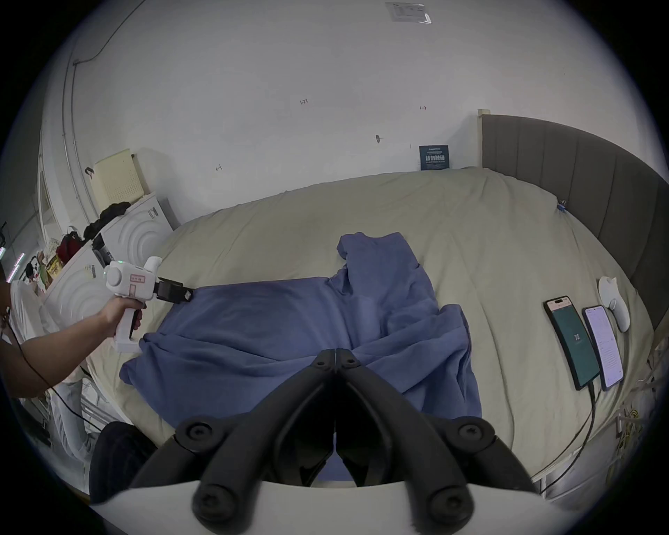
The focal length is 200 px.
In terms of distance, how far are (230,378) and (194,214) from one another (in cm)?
153.2

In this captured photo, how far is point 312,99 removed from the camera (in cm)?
78.4

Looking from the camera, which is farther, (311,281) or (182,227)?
(182,227)

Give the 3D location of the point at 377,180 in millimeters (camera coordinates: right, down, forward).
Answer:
(197, -398, 835)

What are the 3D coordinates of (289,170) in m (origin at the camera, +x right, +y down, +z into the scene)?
(-0.266, -0.568, 1.046)

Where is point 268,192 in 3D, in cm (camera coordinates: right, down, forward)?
(-41.1, -47.2, 113.7)

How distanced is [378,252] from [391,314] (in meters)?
0.127

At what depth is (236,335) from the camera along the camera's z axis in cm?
28.6

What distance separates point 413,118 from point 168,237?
1658mm

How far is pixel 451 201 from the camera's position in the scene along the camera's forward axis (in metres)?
0.508

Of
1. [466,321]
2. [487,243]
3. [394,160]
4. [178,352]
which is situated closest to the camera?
[466,321]

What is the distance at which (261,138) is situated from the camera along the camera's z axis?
92.9cm

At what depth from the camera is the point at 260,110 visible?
82.3 cm

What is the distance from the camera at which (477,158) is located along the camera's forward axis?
85.1cm

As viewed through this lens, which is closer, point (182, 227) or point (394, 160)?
point (394, 160)

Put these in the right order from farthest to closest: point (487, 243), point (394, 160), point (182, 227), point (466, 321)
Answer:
point (182, 227) > point (394, 160) > point (487, 243) > point (466, 321)

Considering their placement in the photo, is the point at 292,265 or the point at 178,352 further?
the point at 292,265

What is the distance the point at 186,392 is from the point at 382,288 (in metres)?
0.346

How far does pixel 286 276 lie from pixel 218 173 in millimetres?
1141

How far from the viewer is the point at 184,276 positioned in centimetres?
51.9

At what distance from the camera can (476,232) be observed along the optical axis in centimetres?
37.3

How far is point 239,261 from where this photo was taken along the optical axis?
0.502 metres

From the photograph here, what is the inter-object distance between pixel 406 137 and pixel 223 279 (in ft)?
3.530
